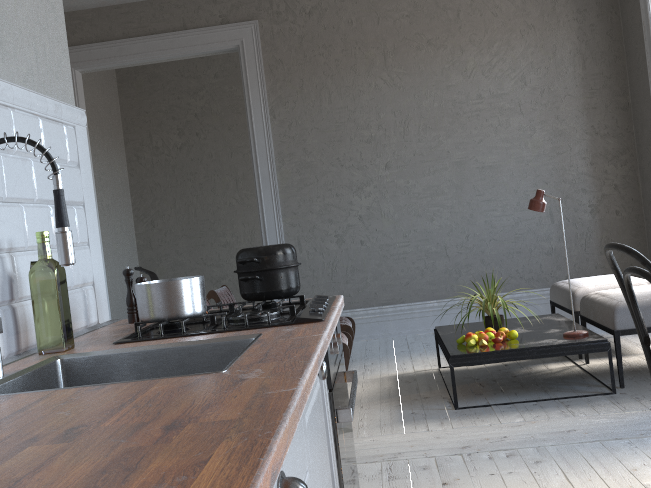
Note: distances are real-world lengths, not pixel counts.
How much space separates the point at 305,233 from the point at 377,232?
25.4 inches

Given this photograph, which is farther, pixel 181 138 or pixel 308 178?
pixel 181 138

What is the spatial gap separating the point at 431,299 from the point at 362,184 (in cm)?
120

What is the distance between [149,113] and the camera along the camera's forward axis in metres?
10.4

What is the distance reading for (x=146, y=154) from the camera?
34.2ft

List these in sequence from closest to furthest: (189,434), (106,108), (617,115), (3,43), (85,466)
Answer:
(85,466)
(189,434)
(3,43)
(617,115)
(106,108)

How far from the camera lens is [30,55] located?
2439 mm

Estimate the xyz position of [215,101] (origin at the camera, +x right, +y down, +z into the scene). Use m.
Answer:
(-1.29, -1.68, 10.36)

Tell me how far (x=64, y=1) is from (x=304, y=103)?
230 centimetres

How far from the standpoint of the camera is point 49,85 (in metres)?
2.56

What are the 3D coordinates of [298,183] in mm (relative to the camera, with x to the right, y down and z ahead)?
(-245, -546, 7974)

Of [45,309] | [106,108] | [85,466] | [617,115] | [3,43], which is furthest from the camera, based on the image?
[106,108]

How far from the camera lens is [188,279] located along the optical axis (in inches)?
84.4

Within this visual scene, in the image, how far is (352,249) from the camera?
796 cm

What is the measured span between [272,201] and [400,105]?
4.68 ft

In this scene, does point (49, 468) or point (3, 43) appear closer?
point (49, 468)

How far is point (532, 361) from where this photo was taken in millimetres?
5977

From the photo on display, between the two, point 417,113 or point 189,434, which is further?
point 417,113

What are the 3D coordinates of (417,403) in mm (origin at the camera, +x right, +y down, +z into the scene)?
(522, 908, 5073)

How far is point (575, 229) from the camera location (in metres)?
7.84

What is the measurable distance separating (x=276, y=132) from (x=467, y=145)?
1.71 m

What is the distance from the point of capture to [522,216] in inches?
310

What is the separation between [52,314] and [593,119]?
261 inches
